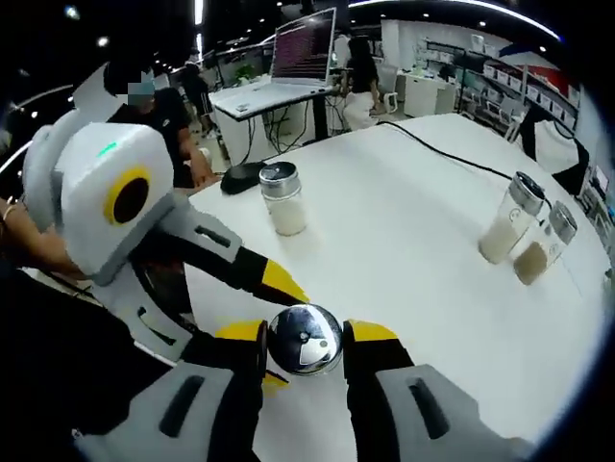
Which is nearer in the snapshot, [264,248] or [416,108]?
[264,248]

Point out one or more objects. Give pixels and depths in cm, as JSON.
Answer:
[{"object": "cap", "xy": [305, 339], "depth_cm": 10.1}]

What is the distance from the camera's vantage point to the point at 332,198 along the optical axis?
12.15 inches

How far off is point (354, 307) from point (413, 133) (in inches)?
20.38

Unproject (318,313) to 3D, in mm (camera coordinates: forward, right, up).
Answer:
(112, 8, -49)

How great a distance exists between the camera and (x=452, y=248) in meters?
0.217

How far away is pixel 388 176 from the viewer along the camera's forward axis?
33.4cm

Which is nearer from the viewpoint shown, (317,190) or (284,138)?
(317,190)

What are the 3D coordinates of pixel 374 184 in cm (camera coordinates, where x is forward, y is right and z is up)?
(32.3, 11.8, 7.9)

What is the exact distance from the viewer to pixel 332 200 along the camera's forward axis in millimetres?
306

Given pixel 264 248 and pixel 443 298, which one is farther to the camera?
pixel 264 248

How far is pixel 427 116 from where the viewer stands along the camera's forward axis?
1.907 feet

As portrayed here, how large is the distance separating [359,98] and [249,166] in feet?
5.747

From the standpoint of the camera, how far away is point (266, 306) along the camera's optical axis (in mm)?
205

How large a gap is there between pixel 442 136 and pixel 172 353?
71.3 centimetres

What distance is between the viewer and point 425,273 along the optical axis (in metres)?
0.203

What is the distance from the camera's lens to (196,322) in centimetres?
19.7

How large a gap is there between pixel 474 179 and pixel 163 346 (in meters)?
0.525
